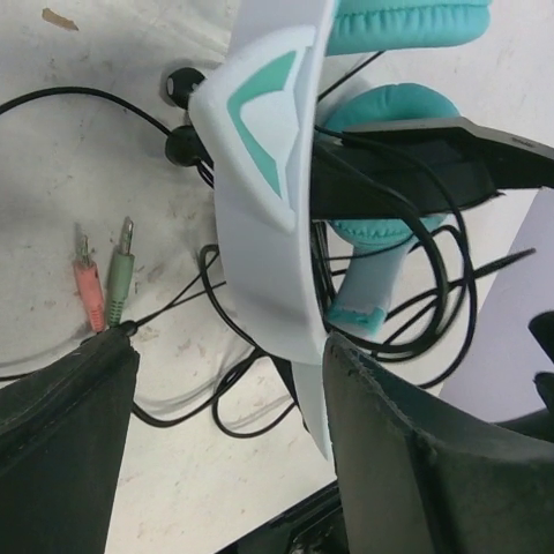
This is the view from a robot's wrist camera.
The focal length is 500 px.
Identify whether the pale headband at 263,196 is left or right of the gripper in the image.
right
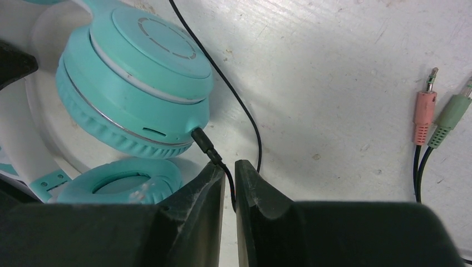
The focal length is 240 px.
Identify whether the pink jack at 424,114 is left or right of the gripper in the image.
right
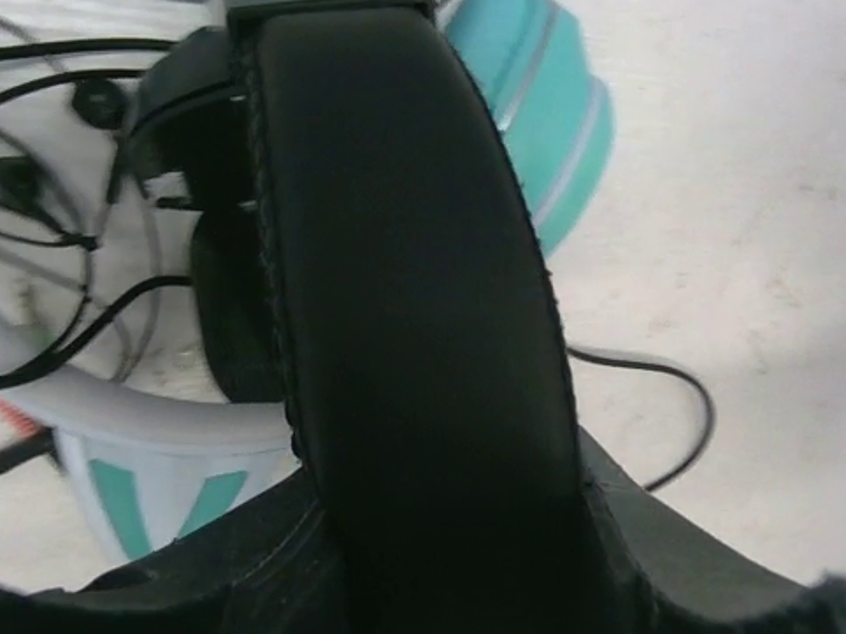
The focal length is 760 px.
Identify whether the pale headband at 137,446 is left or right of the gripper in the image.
left
